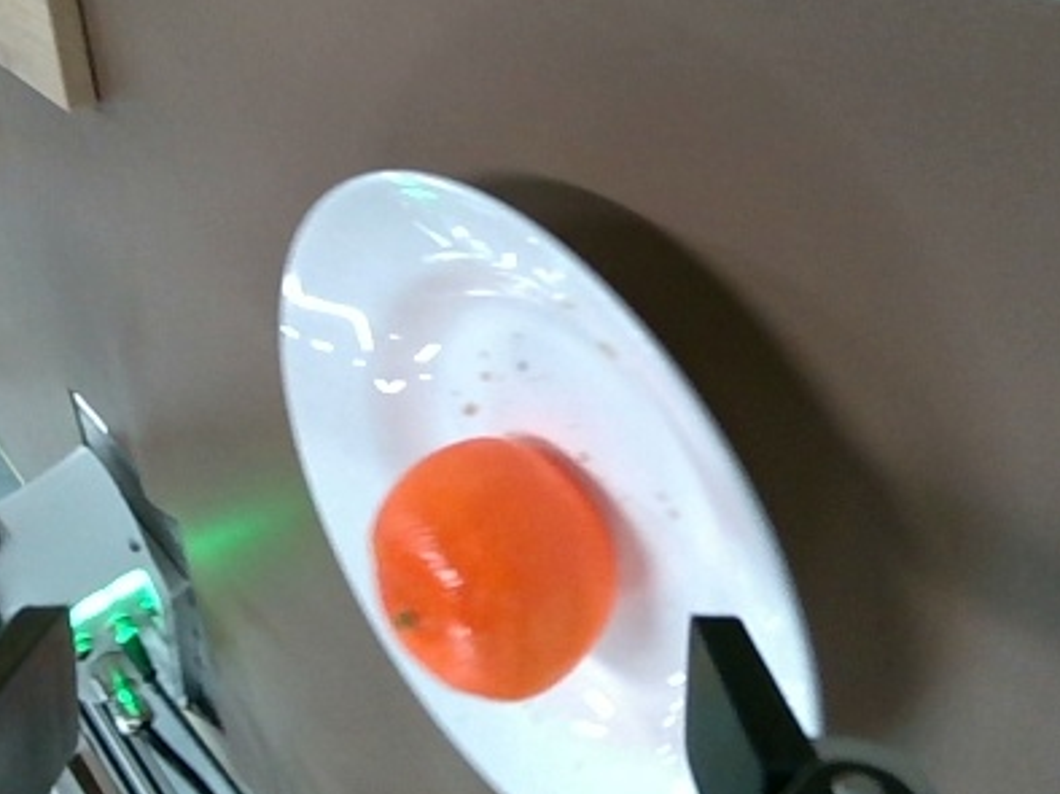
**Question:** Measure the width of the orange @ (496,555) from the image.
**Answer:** Around 6.9 cm.

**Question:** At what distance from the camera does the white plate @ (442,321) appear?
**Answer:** Around 32.7 cm.

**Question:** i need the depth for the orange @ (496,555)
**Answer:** Around 27.7 cm.

